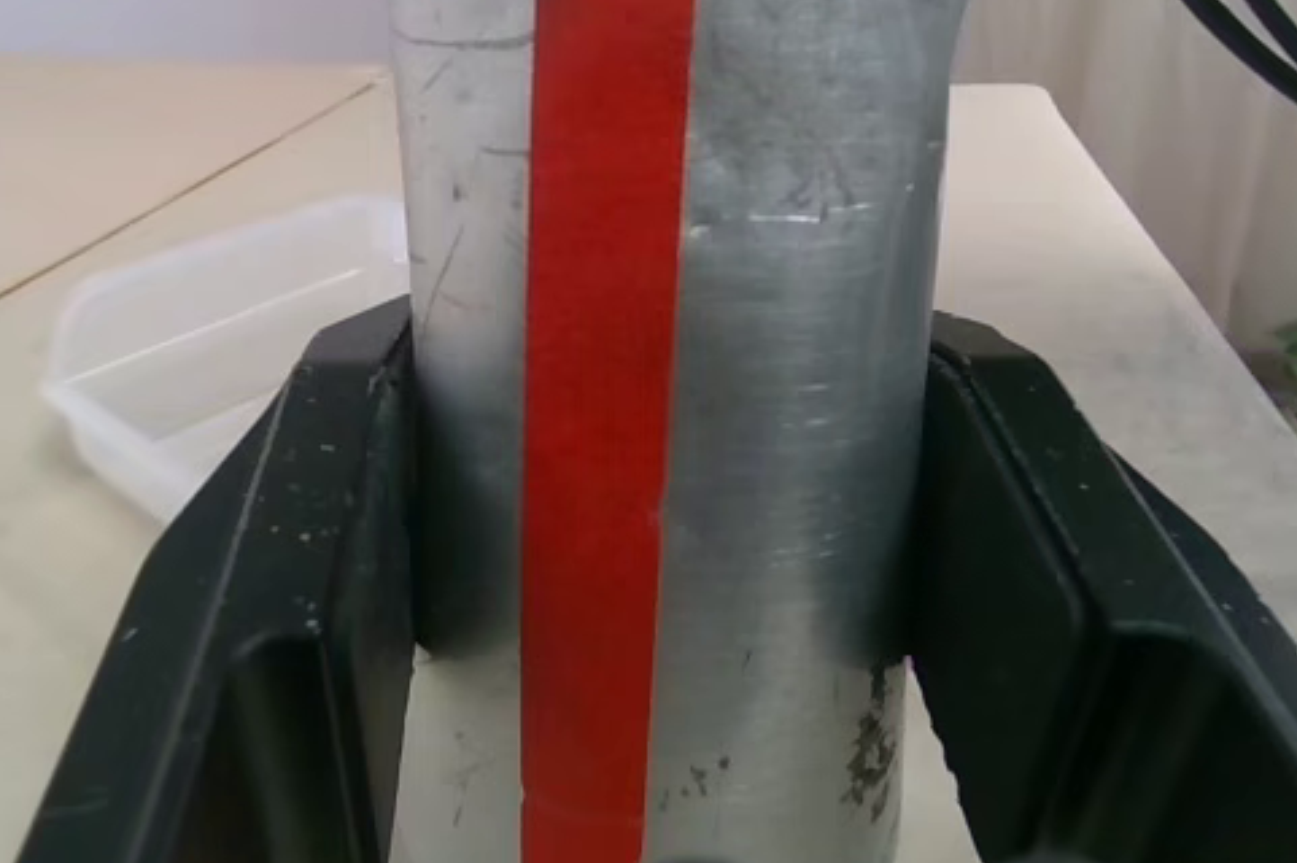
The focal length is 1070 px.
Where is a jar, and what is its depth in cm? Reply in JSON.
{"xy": [659, 238], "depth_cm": 6.4}
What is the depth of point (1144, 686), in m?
0.060
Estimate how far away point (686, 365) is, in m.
0.066
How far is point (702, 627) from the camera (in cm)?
7.2
